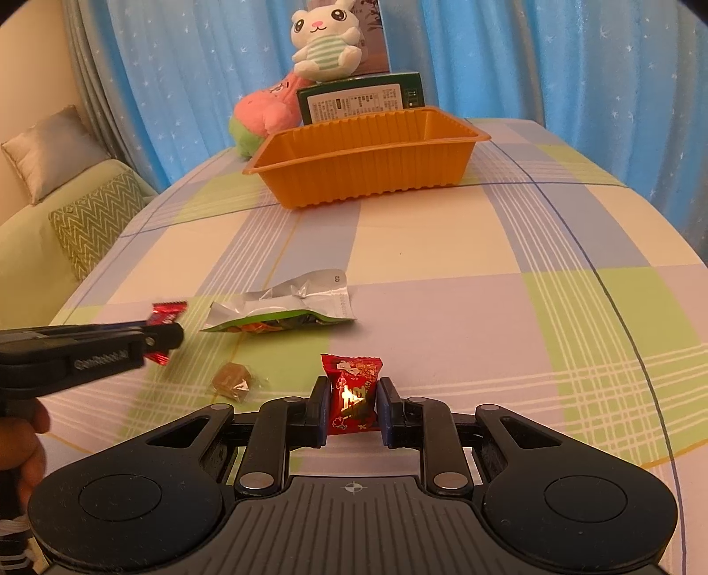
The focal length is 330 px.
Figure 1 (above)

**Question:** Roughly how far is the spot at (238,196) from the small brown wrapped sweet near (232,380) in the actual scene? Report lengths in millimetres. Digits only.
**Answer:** 354

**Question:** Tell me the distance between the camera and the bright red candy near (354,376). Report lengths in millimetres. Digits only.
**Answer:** 143

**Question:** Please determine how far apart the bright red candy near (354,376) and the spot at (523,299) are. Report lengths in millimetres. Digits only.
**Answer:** 156

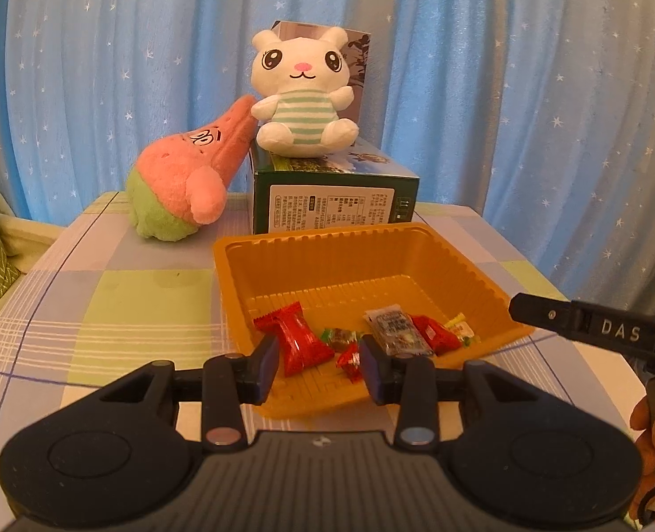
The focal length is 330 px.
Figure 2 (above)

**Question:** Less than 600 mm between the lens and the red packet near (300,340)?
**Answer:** yep

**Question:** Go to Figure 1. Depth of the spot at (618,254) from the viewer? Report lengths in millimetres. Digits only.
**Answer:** 241

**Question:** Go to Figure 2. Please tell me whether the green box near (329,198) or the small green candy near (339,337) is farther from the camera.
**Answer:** green box

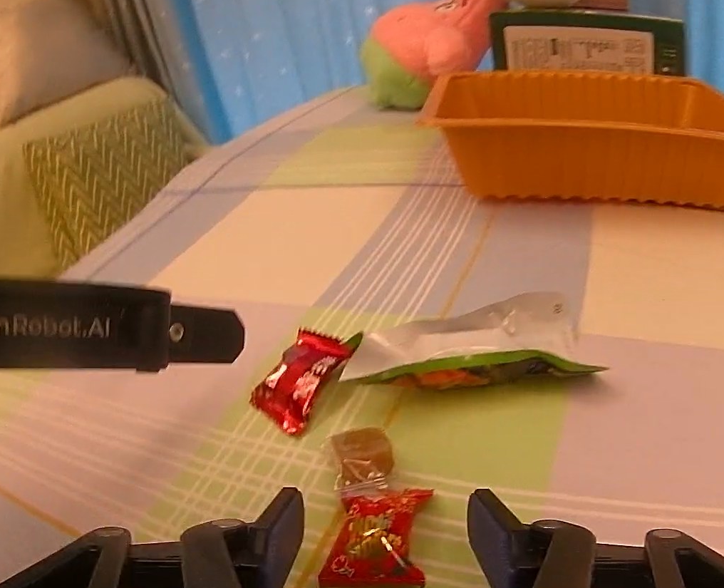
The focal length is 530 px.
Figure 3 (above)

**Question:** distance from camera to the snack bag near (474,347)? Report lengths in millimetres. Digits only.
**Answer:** 222

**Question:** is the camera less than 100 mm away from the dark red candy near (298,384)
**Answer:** nope

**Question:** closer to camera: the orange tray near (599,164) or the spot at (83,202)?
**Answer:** orange tray near (599,164)

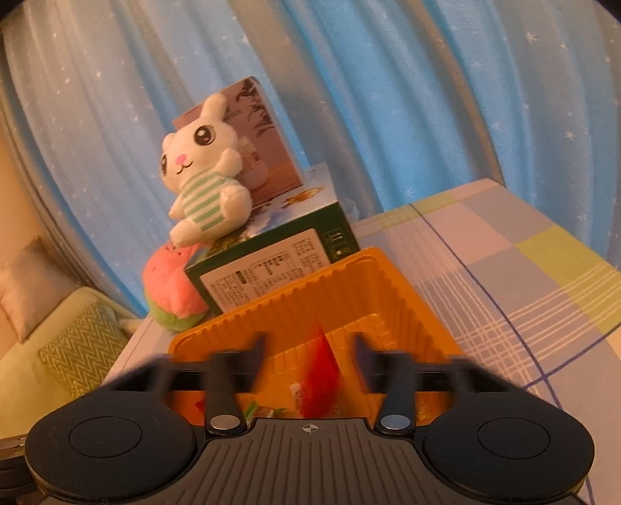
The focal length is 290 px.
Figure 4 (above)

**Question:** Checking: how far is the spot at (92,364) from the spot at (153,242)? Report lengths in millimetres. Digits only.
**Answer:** 574

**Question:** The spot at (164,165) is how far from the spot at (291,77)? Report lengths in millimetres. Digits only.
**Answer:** 282

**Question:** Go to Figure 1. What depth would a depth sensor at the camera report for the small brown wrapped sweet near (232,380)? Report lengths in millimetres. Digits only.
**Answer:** 200

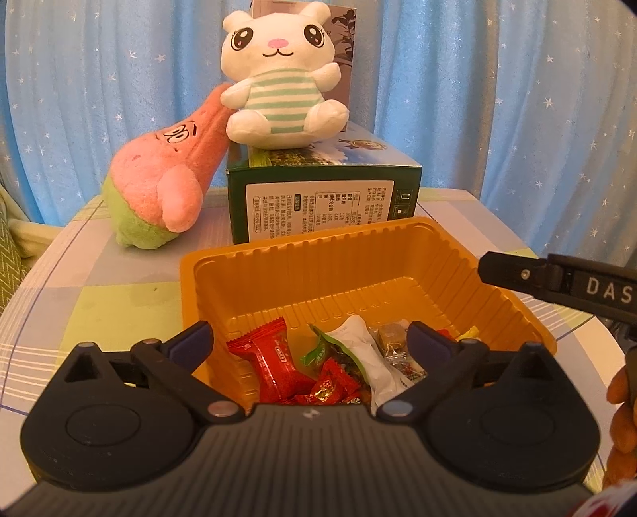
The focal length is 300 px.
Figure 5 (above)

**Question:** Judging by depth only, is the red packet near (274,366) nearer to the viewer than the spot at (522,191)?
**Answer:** yep

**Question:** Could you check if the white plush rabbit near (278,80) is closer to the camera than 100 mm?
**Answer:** nope

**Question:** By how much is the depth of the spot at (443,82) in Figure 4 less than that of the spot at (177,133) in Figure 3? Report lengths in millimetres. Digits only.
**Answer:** 899

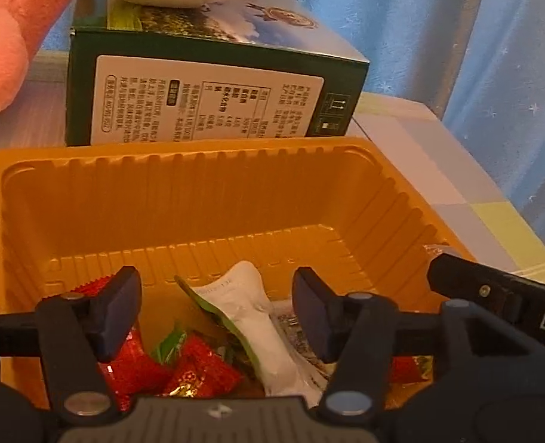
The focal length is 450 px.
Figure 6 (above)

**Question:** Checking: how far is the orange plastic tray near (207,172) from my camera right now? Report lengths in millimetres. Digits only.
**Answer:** 277

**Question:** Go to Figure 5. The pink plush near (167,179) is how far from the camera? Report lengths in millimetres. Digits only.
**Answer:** 307

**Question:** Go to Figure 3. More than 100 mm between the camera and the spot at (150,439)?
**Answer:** yep

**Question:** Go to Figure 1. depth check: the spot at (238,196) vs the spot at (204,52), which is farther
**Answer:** spot at (204,52)

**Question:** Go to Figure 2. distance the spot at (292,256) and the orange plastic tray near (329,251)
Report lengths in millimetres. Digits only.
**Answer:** 45

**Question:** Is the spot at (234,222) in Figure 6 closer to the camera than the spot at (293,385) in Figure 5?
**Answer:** nope

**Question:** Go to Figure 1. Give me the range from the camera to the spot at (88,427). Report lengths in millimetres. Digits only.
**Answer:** 196

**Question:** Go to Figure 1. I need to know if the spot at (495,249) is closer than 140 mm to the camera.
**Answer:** nope

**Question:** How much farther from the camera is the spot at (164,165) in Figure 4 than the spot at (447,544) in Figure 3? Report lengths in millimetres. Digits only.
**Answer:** 165

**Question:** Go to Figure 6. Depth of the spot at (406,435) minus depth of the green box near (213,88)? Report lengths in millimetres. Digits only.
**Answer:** -218

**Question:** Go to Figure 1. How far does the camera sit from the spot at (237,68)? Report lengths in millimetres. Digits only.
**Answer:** 778

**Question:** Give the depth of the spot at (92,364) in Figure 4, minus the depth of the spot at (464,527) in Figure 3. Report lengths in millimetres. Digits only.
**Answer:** 708

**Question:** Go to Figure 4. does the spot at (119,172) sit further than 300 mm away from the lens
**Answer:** yep

